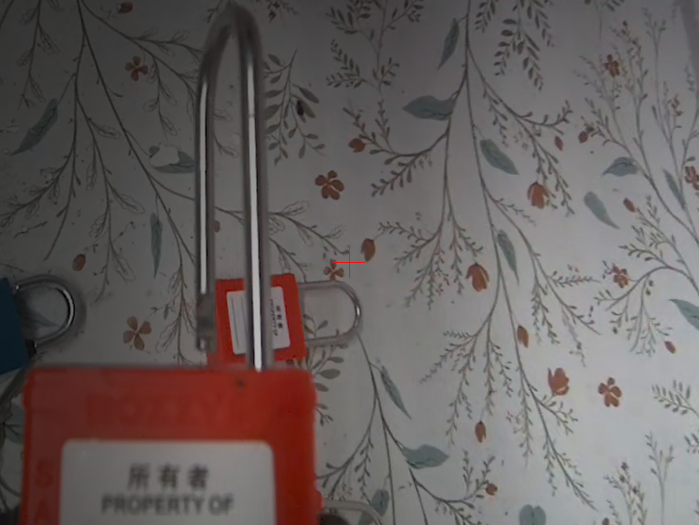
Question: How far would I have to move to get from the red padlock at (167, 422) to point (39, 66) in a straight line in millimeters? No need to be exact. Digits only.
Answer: 269

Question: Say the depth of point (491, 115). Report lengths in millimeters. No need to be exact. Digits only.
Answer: 449

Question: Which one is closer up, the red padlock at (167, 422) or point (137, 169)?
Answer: red padlock at (167, 422)

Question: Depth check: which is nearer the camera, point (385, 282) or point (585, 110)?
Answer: point (385, 282)

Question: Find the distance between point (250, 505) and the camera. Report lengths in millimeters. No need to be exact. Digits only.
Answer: 85

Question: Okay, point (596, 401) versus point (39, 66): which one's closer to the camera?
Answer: point (39, 66)

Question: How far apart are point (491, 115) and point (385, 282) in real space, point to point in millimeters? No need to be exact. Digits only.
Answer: 136

